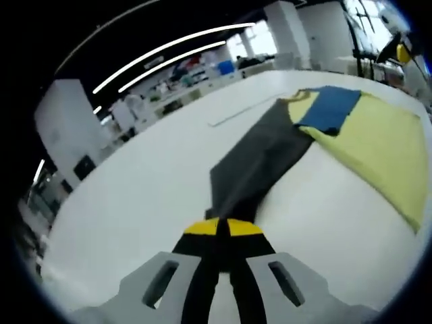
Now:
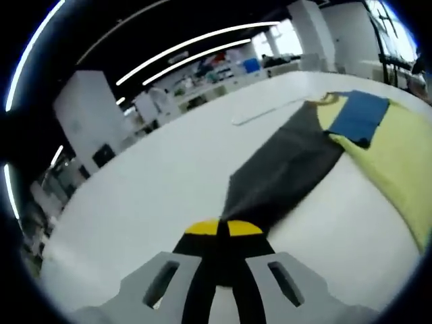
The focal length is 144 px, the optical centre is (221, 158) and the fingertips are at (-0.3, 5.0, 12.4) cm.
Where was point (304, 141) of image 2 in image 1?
[277, 134]
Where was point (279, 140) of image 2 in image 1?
[253, 135]
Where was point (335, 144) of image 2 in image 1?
[305, 134]
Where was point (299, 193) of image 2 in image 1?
[274, 181]
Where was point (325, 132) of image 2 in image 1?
[296, 125]
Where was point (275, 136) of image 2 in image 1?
[249, 133]
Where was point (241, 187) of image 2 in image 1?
[223, 181]
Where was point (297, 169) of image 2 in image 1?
[272, 161]
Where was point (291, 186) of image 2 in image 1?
[266, 175]
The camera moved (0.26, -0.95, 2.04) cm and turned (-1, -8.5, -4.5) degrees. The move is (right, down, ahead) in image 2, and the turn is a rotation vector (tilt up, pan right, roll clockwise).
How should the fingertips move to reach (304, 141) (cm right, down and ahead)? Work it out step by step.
Match in image 1: (277, 134)
Lens distortion: too large to triangulate
Depth ~ 20.1 cm
Right of the camera ~ 13.3 cm
Down from the camera ~ -2.7 cm
Offset = (right, down, depth) - fingertips = (13.3, -2.7, 20.1) - (-0.3, 5.0, 12.4) = (13.6, -7.7, 7.7) cm
If I closed now, would that point be between the fingertips? no
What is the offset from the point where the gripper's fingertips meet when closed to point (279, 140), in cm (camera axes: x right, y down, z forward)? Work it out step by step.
Match in image 1: (253, 135)
Lens distortion: small
With the camera's turn undone = (253, 135) rotated by (1, 8.5, 4.5) degrees = (278, 135)
Shift in y = 135 - 140 = -5 px, too small to triangulate
Depth ~ 23.7 cm
Right of the camera ~ 10.2 cm
Down from the camera ~ -3.2 cm
Offset = (right, down, depth) - fingertips = (10.2, -3.2, 23.7) - (-0.3, 5.0, 12.4) = (10.5, -8.2, 11.3) cm
If I closed now, would that point be between the fingertips? no
